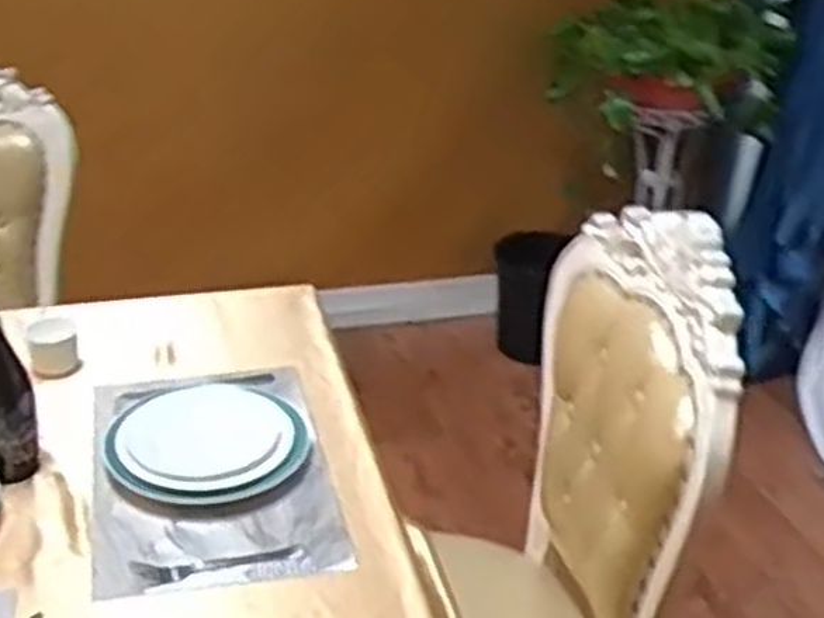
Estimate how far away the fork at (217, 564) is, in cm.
129.8
